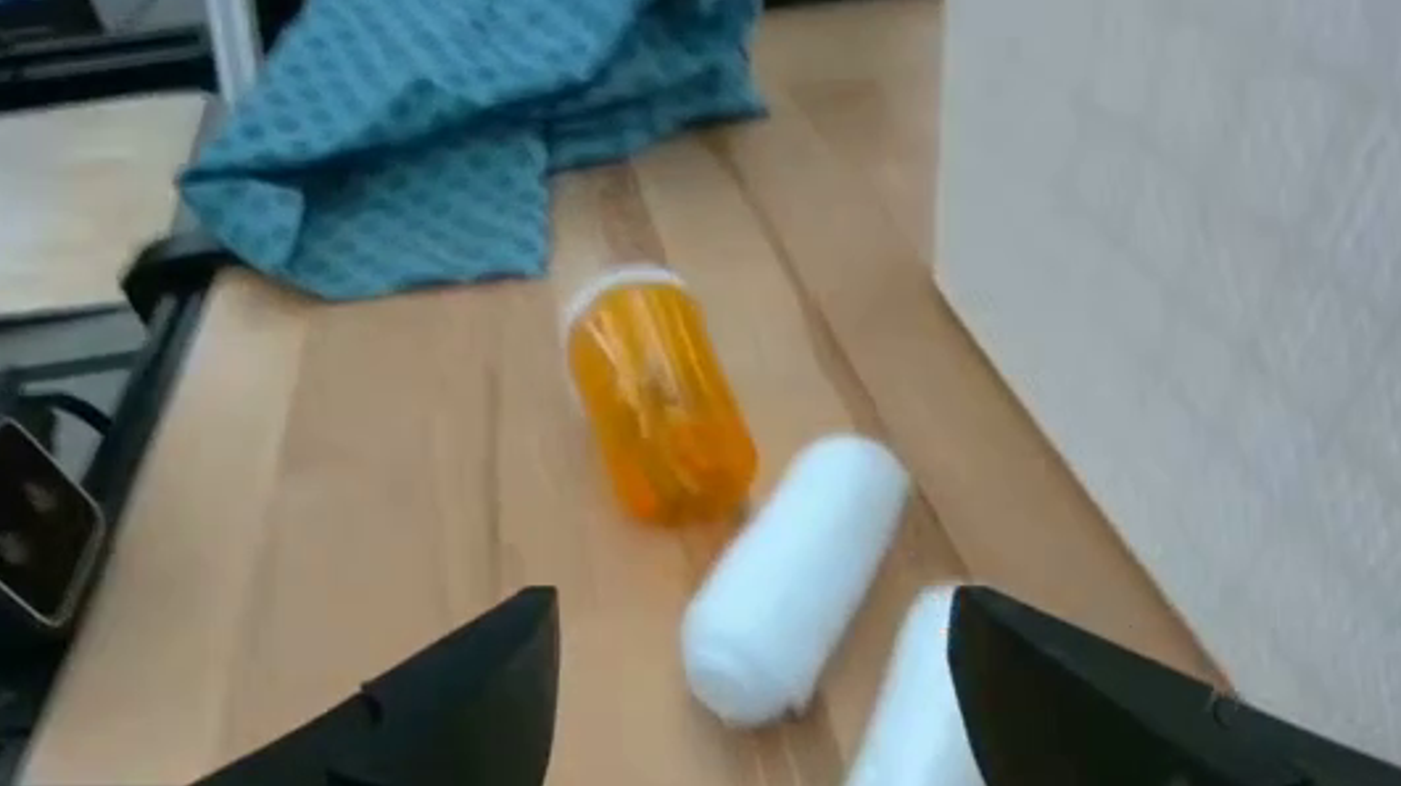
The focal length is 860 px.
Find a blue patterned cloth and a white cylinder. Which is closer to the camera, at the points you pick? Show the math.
Blue patterned cloth: pixel (428, 98), depth ≈ 35.6 cm
White cylinder: pixel (774, 605), depth ≈ 18.5 cm
Depths: 18.5 < 35.6
Answer: white cylinder
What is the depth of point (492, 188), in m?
0.369
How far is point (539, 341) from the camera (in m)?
0.305
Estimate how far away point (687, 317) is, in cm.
24.3
